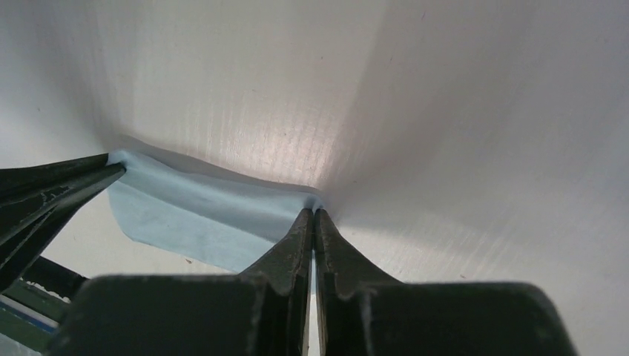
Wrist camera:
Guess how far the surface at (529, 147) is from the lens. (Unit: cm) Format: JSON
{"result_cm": 11.1}

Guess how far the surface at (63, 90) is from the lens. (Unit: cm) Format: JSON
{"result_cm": 16.2}

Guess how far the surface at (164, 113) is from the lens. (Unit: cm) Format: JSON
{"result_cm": 15.0}

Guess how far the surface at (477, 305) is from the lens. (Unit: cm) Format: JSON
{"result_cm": 3.3}

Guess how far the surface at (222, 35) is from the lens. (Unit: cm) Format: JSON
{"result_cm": 12.5}

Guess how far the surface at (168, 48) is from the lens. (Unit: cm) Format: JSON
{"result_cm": 13.4}

